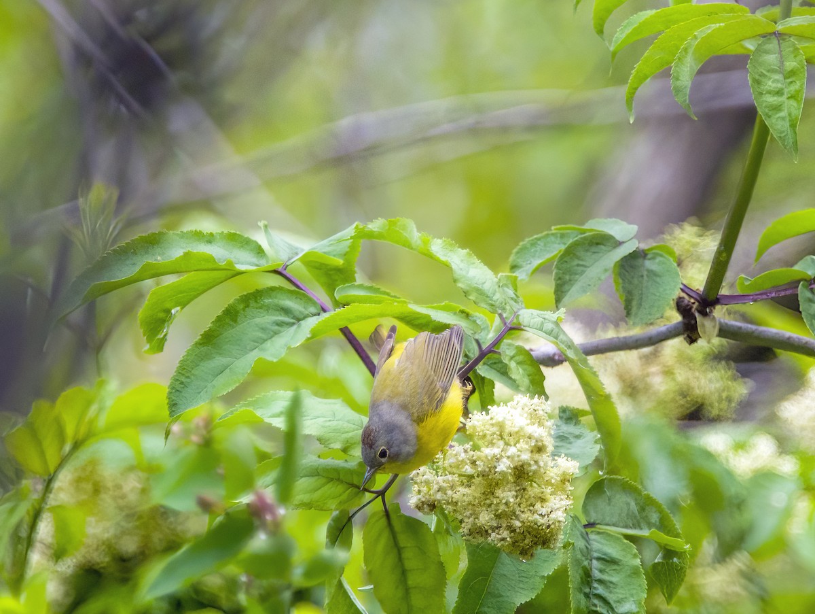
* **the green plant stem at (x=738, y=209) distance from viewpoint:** 48.2 centimetres.
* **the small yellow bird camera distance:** 46.4 centimetres.
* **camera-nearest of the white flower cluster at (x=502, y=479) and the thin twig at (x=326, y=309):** The white flower cluster.
